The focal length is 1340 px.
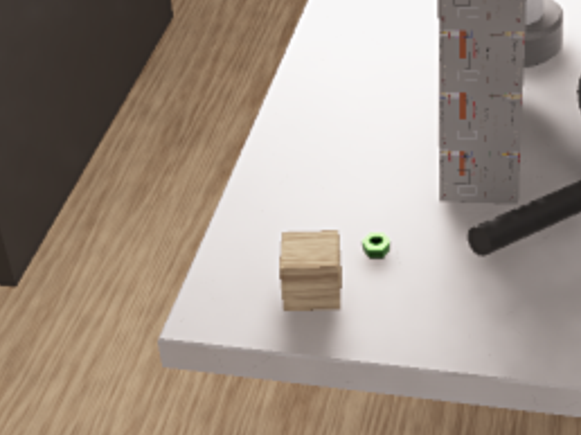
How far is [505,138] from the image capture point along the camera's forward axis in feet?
3.315

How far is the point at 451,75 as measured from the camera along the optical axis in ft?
3.222

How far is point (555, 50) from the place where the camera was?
47.20 inches

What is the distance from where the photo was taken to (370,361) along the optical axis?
3.043 feet

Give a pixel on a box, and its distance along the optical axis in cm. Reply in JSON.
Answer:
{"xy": [483, 32], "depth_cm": 95.5}

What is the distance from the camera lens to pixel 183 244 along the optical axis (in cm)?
231.9

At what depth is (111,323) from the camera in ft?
7.142

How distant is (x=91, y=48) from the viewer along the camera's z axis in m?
2.484
